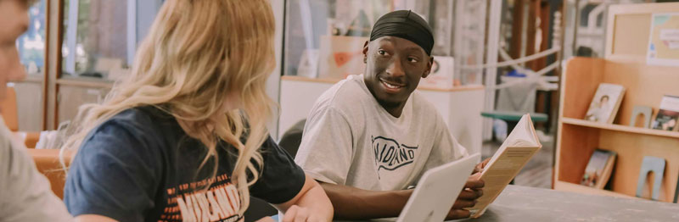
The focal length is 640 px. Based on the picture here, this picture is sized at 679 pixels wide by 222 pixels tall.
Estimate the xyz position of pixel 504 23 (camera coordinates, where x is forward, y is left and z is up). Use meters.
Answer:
(8.73, -2.24, 1.19)

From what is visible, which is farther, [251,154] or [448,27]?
[448,27]

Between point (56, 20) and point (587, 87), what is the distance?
4323 millimetres

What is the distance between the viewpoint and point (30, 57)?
569 centimetres

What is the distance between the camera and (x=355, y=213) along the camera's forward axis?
1500mm

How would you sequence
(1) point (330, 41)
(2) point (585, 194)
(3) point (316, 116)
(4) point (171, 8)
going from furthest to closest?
(1) point (330, 41), (2) point (585, 194), (3) point (316, 116), (4) point (171, 8)

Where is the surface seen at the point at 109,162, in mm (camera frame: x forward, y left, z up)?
(922, 331, -74)

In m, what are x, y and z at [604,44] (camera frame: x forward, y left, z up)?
(4.05, -1.67, 0.42)

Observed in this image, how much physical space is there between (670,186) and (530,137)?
2.55m

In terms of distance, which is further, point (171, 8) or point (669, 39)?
point (669, 39)

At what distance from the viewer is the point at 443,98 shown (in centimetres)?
433

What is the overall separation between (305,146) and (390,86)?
0.29 m

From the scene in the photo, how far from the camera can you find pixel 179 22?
1.06 meters

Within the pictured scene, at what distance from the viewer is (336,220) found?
5.00 feet

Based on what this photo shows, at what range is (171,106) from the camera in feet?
3.49

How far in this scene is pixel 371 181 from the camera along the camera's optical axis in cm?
165

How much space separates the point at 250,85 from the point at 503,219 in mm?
808

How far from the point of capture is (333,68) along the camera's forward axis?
4777 millimetres

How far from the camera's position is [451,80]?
14.6 ft

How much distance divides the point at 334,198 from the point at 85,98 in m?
4.69

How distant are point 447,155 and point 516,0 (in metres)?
7.95

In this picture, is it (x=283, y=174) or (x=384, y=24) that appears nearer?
(x=283, y=174)

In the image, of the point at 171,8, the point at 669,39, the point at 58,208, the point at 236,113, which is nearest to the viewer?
the point at 58,208
